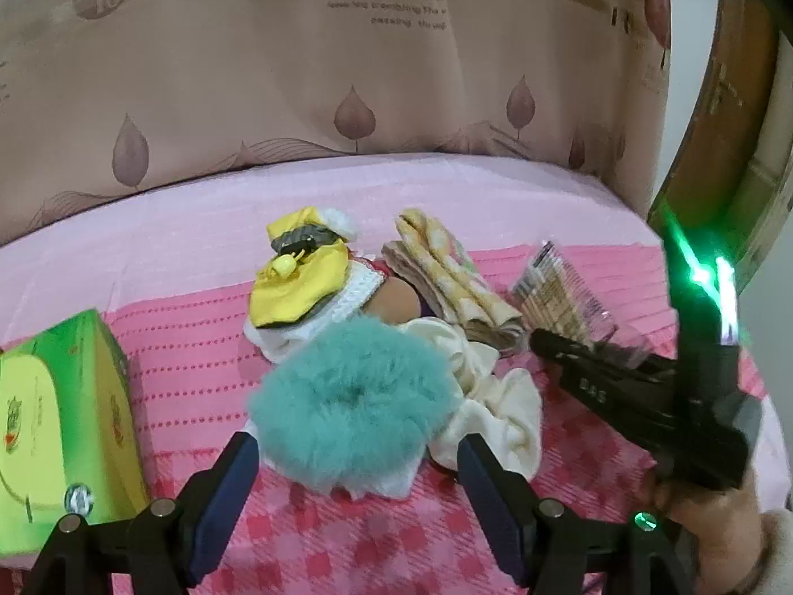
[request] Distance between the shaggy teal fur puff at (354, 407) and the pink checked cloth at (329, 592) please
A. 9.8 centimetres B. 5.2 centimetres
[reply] A
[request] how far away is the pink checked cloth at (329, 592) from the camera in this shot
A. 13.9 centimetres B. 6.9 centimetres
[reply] A
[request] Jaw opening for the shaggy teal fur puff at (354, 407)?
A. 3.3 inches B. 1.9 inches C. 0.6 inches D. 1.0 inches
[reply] A
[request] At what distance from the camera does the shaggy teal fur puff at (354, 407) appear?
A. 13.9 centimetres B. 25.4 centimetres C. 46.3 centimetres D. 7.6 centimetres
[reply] A
